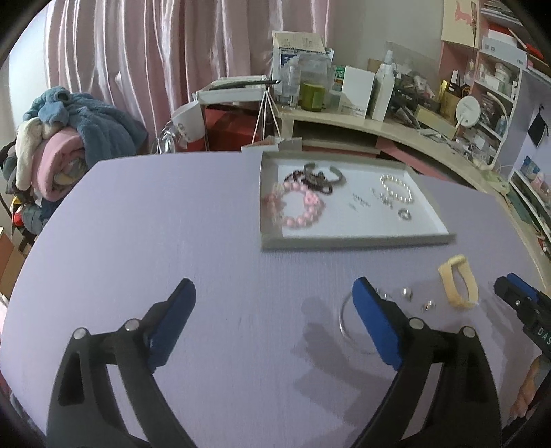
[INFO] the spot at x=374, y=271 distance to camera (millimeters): 224
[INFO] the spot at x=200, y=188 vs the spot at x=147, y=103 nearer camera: spot at x=200, y=188
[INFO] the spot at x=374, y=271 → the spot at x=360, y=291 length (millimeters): 143
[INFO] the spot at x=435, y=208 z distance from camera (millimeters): 287
